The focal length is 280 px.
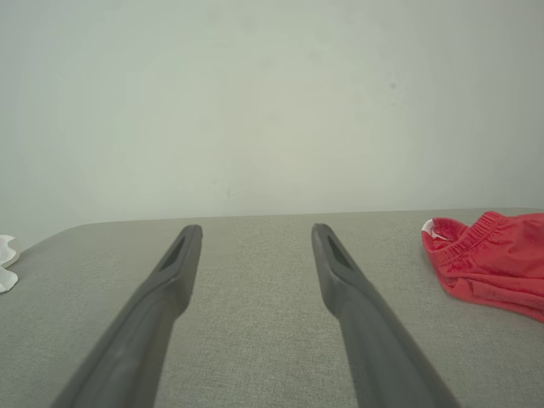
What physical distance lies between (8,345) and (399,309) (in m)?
0.454

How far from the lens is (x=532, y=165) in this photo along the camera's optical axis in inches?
20.09

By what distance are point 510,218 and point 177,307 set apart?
0.330 meters

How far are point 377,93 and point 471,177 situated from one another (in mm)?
242

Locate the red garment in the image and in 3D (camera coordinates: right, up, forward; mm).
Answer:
(527,266), at (233, -57, 248)

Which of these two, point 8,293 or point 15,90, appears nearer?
point 8,293

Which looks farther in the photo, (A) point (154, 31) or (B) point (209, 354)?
(A) point (154, 31)

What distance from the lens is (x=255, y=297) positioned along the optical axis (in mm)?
318

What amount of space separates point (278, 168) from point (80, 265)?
430 mm

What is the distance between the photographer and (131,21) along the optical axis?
603mm

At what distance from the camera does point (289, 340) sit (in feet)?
0.830

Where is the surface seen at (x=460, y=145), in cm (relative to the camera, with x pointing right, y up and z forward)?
(35.2, 10.8, 53.3)

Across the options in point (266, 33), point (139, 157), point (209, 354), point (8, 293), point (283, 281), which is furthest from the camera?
point (139, 157)

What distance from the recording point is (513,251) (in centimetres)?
25.6

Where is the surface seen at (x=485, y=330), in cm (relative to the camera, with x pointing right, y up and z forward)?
(18.1, -10.7, 22.8)

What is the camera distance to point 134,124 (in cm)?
67.4

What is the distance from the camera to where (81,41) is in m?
0.638

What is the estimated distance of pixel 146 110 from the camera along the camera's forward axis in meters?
0.657
